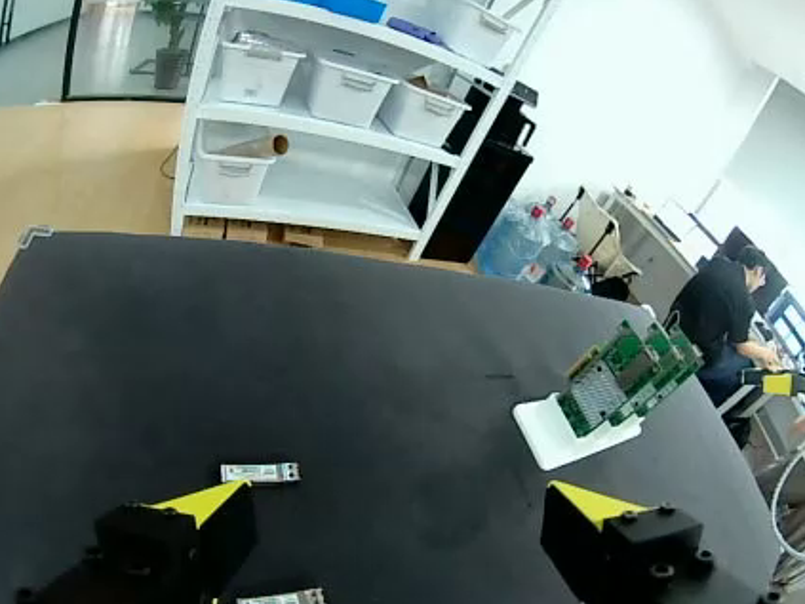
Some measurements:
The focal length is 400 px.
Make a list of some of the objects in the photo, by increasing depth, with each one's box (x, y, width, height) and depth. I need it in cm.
green circuit board: [558, 322, 142, 114], 33.8 cm
white plastic stand: [512, 393, 129, 78], 40.6 cm
white plastic bin: [221, 40, 85, 67], 106.9 cm
white metal shelf: [196, 78, 263, 90], 120.7 cm
white plastic bin: [308, 51, 90, 77], 120.9 cm
brown cardboard tube: [213, 133, 76, 25], 129.3 cm
white plastic bin: [192, 126, 84, 78], 129.6 cm
white plastic bin: [379, 82, 91, 65], 135.8 cm
white metal shelf: [185, 160, 236, 80], 162.1 cm
large water bottle: [480, 206, 68, 74], 195.3 cm
large water bottle: [518, 217, 61, 67], 206.8 cm

